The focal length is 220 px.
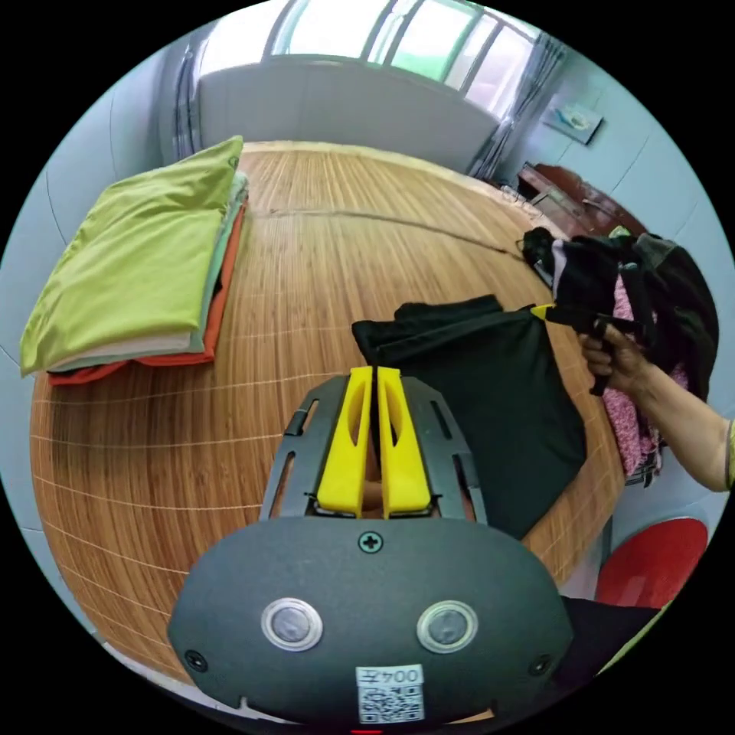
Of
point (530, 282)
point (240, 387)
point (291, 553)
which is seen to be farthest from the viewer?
point (530, 282)

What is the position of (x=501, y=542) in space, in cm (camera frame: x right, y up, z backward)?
(3.6, -4.6, -4.2)

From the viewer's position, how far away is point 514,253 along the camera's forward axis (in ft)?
1.69

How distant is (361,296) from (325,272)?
6.4 centimetres

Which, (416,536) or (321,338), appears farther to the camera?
(321,338)

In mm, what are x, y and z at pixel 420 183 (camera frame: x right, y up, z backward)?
(177, 688, -580)

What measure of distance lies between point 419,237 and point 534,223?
127.9cm

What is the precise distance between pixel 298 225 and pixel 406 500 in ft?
1.35

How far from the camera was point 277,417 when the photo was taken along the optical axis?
19.3cm

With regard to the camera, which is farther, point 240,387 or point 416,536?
point 240,387

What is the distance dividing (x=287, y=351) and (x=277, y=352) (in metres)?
0.01

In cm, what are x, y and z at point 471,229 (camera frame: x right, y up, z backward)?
(27.8, 40.6, -48.3)

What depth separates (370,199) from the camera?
1.341 feet

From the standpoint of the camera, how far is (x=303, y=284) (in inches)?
10.21

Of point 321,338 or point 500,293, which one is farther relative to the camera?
point 500,293

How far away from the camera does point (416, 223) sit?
1.320 ft

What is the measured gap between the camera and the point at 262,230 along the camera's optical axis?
289mm

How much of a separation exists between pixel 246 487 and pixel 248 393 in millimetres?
89

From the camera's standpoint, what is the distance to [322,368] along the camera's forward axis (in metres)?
0.22

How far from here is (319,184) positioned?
16.03 inches

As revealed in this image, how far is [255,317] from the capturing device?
22.6 centimetres

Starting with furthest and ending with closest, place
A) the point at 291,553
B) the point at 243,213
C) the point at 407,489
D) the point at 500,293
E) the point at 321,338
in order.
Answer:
the point at 500,293
the point at 243,213
the point at 321,338
the point at 407,489
the point at 291,553

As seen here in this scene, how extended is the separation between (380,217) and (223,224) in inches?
11.88
